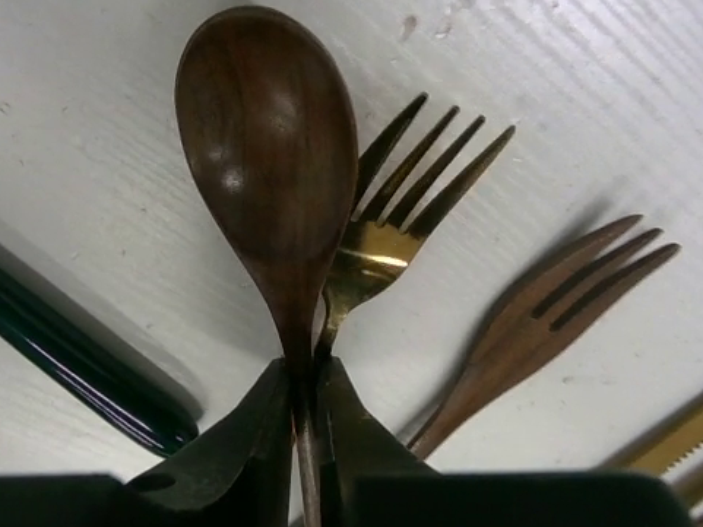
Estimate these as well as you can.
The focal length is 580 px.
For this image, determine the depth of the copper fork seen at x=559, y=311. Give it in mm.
144 millimeters.
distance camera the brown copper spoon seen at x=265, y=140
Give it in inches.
4.2 inches.
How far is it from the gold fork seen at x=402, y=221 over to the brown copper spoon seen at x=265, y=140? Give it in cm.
3.8 centimeters.
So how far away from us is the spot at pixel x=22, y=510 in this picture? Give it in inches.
1.2 inches.
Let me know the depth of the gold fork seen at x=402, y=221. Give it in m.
0.130 meters.
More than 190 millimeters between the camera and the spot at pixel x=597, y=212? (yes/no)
No.
